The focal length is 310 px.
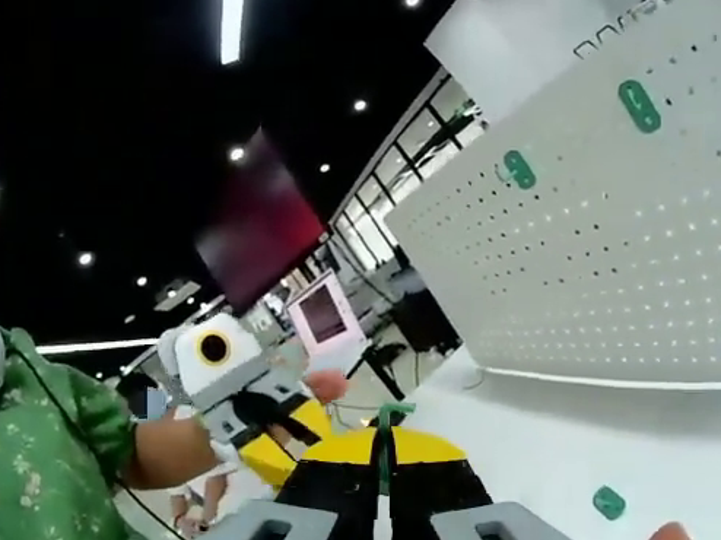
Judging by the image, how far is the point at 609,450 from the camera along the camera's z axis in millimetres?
217

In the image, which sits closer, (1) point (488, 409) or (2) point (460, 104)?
(1) point (488, 409)

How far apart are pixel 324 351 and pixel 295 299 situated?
0.686ft

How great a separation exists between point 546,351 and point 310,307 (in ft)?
2.53

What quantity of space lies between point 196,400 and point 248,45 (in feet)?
8.42

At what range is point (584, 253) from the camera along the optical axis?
26.5cm

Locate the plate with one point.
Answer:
[670,261]

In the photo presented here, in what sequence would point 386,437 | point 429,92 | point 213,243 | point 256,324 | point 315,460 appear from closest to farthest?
point 315,460
point 386,437
point 213,243
point 429,92
point 256,324

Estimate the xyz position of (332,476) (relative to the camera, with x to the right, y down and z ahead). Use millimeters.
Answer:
(-9, 55, 69)

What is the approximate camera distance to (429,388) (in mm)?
656

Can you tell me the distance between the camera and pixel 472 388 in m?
0.55

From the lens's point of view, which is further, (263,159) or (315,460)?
(263,159)

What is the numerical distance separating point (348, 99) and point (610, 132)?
3.69 metres

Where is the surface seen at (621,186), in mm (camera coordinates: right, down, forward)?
(229, -79, 194)

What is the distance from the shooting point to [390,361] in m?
3.27

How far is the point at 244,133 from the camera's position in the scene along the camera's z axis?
9.065ft

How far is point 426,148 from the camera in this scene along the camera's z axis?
4.21m

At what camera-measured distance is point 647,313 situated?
21.8 centimetres

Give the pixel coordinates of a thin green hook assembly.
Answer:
(387,421)
